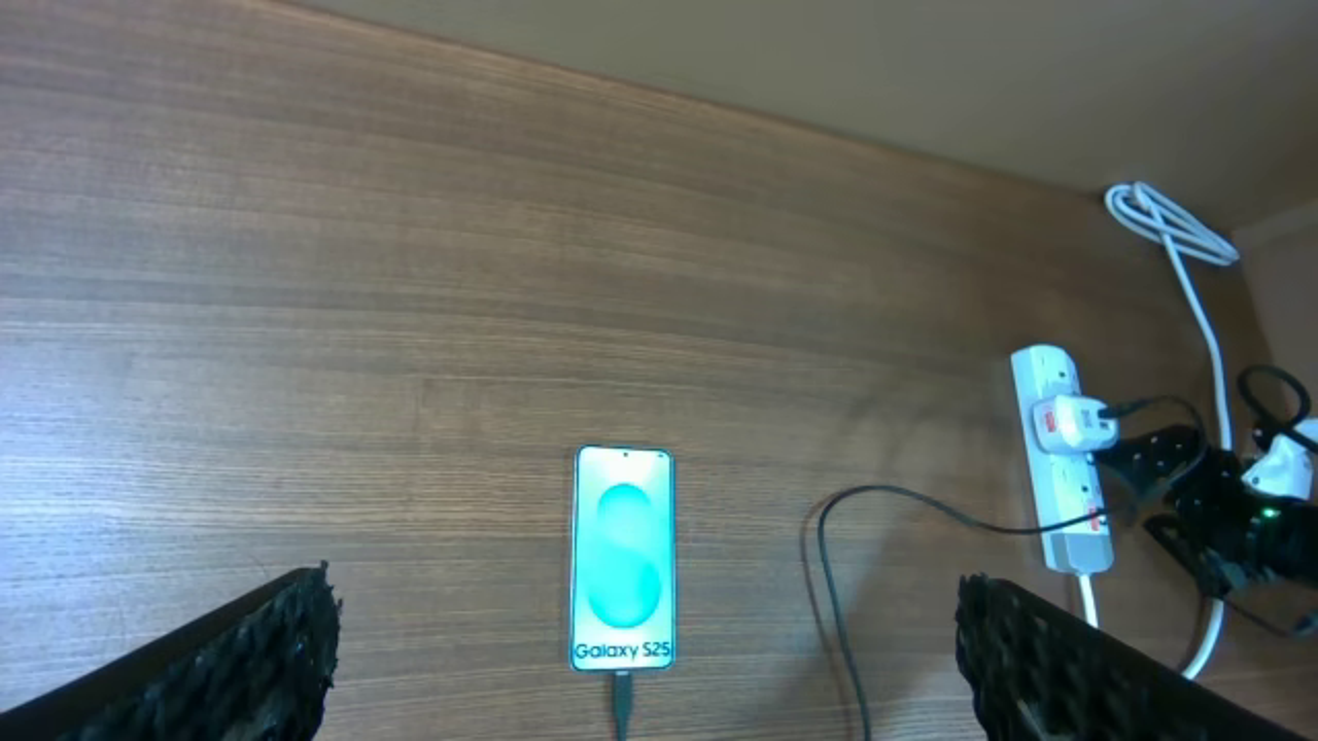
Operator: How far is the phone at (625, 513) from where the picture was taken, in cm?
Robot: 46.0 cm
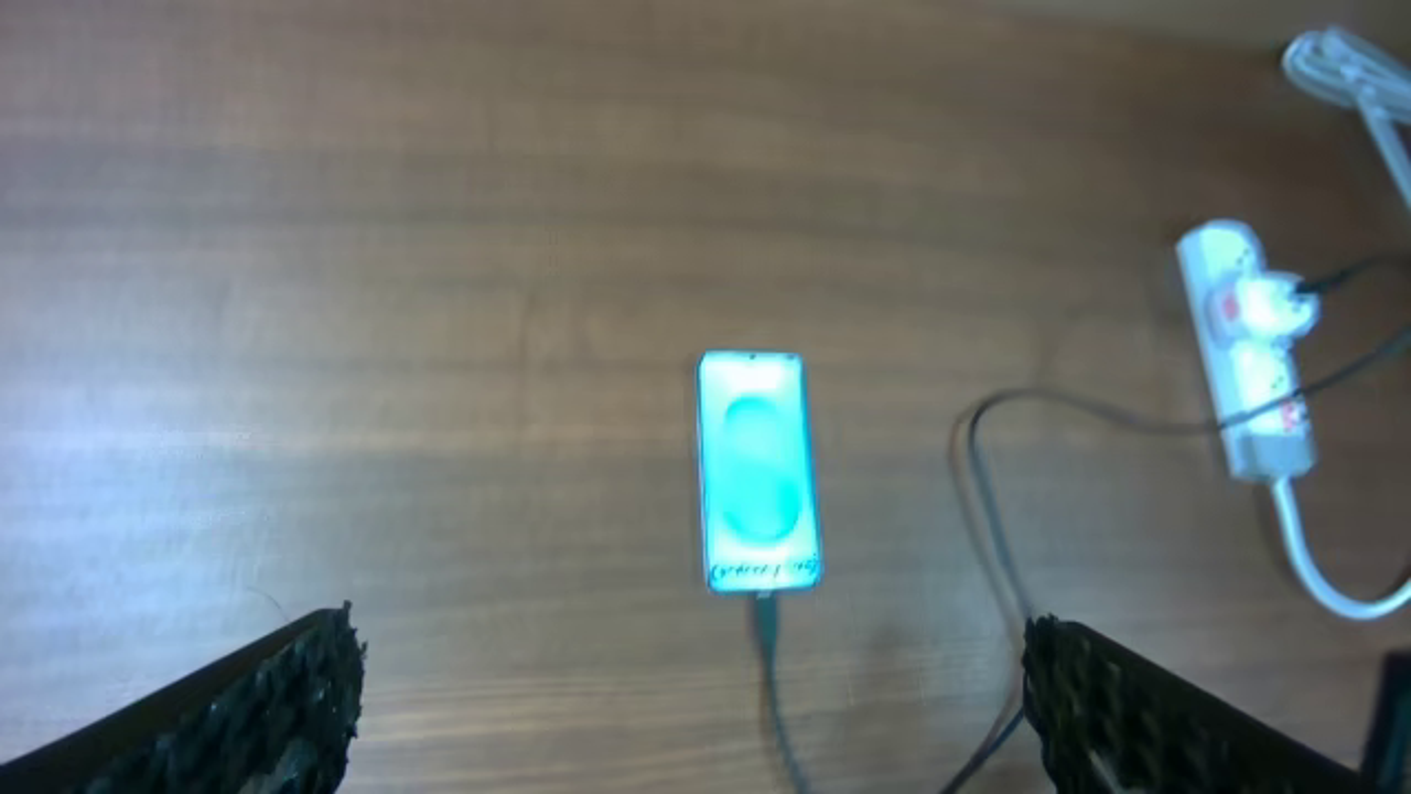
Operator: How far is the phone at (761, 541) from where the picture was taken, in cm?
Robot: 43.2 cm
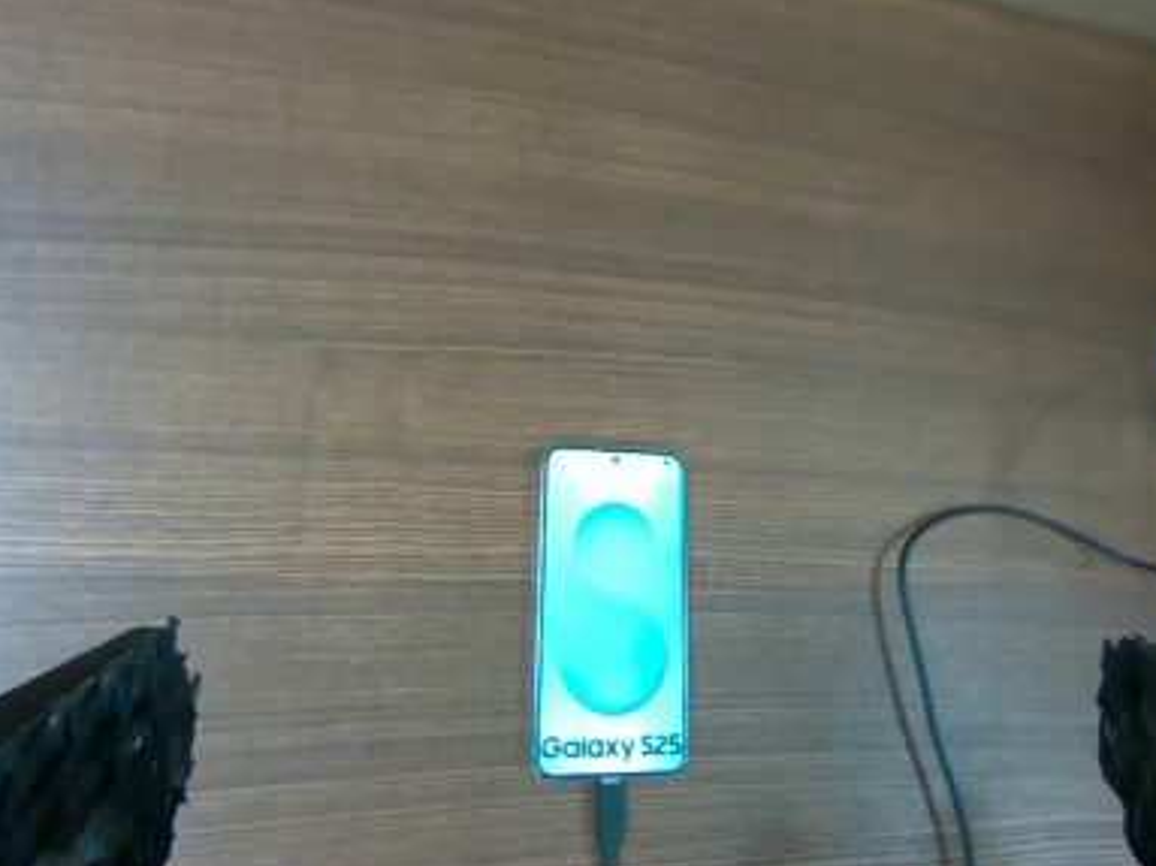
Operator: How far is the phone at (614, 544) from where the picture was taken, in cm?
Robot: 46.0 cm
